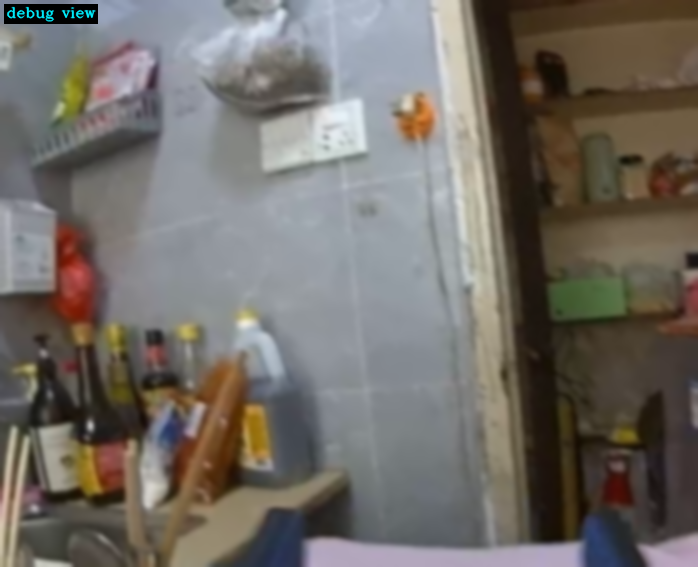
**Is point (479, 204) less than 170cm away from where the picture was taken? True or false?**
true

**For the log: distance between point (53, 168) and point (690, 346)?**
about 132.0cm

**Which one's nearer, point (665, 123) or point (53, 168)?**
point (53, 168)

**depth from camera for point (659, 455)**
about 151.4cm

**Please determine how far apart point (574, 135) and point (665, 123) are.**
about 33.7cm

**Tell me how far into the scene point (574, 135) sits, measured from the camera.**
about 202.8cm

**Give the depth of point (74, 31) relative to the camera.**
about 114.9cm

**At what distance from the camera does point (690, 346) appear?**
about 111.9cm

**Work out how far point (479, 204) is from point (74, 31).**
about 94.4cm

